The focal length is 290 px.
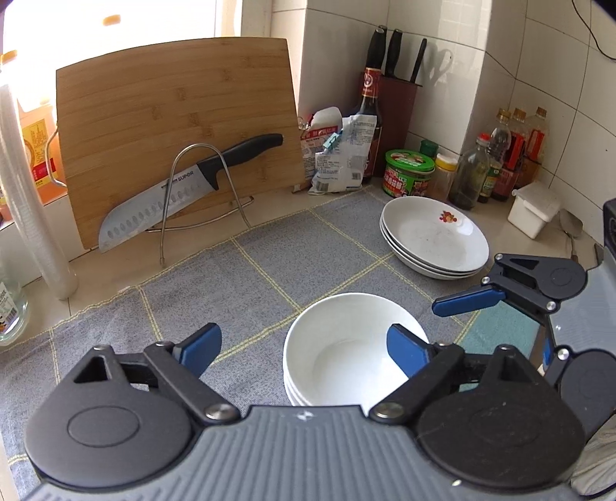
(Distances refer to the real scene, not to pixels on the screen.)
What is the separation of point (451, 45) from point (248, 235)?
1.891ft

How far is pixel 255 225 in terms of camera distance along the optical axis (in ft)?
1.43

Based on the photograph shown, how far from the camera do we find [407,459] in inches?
1.56

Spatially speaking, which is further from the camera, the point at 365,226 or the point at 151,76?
the point at 365,226

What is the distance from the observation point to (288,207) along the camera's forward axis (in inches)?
19.75

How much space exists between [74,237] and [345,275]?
16.73 inches

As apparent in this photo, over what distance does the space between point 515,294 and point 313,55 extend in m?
0.53

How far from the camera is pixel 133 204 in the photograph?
31.9cm

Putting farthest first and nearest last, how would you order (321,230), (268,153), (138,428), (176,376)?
(321,230), (268,153), (176,376), (138,428)

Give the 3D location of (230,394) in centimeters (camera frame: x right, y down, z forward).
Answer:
(-7.2, 13.0, 25.0)

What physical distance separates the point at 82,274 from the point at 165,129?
0.25 meters

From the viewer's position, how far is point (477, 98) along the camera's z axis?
0.46 m

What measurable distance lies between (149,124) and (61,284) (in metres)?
0.25

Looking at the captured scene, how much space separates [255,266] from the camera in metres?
0.39

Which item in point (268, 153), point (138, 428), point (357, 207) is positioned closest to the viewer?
point (138, 428)

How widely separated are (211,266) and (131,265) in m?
0.12

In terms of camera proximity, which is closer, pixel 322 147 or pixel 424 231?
pixel 424 231

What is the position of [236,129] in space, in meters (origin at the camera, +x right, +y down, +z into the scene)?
(-0.099, -0.187, 0.378)

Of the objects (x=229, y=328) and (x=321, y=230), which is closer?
(x=229, y=328)

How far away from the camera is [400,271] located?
40.1cm

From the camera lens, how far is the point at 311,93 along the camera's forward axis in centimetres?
51.4

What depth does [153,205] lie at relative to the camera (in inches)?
13.27

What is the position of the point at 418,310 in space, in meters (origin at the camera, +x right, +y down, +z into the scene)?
(0.147, 0.066, 0.349)
